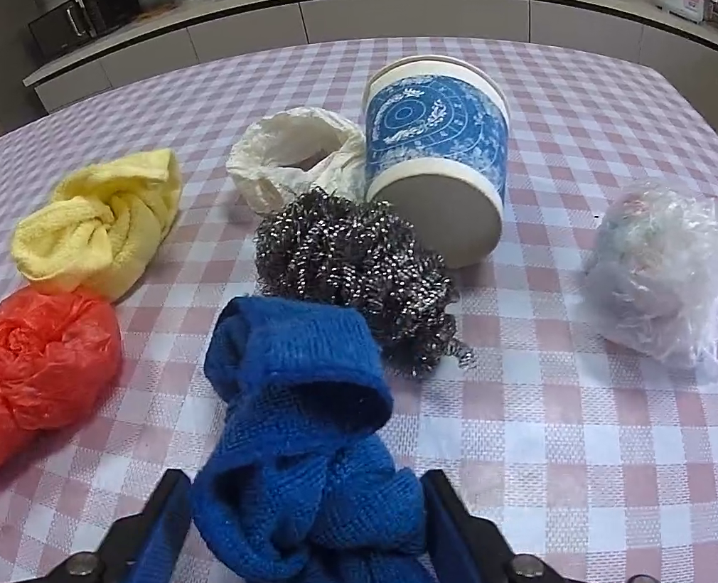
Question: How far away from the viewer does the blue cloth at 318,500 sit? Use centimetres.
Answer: about 8.9 cm

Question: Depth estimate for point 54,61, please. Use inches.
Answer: about 59.2 in

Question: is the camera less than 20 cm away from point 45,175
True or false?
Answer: false

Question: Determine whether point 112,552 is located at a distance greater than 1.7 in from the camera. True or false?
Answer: true

